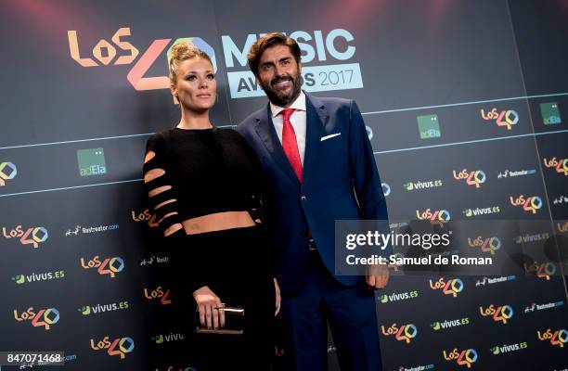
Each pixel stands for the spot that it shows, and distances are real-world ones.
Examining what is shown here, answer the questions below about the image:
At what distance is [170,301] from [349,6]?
2.21 meters

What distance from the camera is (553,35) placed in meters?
4.14

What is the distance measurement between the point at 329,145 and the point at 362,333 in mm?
844

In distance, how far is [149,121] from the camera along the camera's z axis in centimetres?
334

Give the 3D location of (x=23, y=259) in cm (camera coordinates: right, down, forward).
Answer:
(-139, 40, 309)

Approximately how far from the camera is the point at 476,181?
388 cm

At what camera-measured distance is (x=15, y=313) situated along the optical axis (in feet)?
9.98

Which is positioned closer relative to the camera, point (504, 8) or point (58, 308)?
point (58, 308)

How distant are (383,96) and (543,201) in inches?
52.6

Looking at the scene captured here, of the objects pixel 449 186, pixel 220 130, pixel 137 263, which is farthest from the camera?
pixel 449 186

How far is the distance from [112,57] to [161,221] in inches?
53.4

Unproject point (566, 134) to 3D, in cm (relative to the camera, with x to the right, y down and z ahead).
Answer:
(200, -36, 409)

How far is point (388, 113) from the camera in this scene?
380 centimetres

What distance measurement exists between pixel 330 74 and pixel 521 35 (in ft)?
4.79

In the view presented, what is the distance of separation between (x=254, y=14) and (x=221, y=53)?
0.36m

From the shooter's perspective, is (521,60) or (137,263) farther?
(521,60)

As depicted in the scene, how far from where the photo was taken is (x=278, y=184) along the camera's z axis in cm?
261

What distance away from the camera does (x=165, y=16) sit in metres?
3.48

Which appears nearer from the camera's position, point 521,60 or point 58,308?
point 58,308

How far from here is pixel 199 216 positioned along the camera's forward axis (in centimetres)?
248

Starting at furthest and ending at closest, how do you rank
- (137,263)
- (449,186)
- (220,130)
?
(449,186), (137,263), (220,130)

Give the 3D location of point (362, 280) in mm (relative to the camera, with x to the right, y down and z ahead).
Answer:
(349, 423, 2570)

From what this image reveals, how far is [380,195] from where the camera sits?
102 inches
